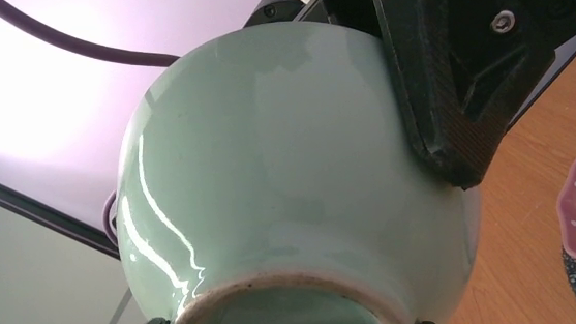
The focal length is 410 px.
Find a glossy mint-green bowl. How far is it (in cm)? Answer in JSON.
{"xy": [285, 229], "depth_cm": 7.9}
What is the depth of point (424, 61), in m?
0.089
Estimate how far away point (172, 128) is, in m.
0.095
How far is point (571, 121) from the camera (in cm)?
53.8
